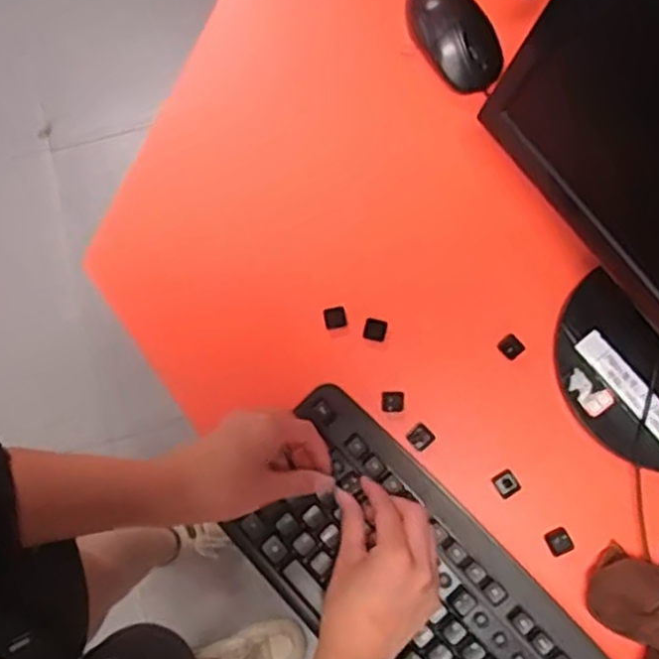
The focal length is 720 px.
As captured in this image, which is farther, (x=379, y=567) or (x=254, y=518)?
(x=254, y=518)

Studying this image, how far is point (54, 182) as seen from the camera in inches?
67.17

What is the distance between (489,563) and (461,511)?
42 millimetres

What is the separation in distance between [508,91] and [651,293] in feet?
0.638

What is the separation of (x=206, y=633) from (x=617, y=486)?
0.956 meters

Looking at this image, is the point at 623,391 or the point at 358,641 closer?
the point at 358,641

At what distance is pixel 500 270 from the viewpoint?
603mm

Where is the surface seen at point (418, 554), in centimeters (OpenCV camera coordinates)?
(5.9, 14.9, 47.5)

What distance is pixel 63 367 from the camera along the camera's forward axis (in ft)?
6.033

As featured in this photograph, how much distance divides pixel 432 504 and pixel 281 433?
14.2 cm

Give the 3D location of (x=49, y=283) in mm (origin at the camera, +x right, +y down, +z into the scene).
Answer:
(-724, -119, 1843)

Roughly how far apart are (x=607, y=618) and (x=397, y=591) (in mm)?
179

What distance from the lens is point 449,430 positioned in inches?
22.58

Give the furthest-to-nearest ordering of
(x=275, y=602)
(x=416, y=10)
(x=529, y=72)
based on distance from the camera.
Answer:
(x=275, y=602) > (x=416, y=10) > (x=529, y=72)

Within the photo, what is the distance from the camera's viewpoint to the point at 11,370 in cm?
190.8

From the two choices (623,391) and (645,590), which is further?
(623,391)

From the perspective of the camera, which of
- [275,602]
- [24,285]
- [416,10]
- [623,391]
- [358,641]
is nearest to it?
[358,641]

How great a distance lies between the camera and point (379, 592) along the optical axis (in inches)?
18.05

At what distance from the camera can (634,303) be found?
57.1 cm

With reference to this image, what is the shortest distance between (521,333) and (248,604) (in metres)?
0.929

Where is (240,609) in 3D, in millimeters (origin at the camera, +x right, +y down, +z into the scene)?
(-163, 514, 1305)

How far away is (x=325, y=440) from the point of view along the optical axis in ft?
1.758

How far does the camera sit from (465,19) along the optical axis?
0.631m
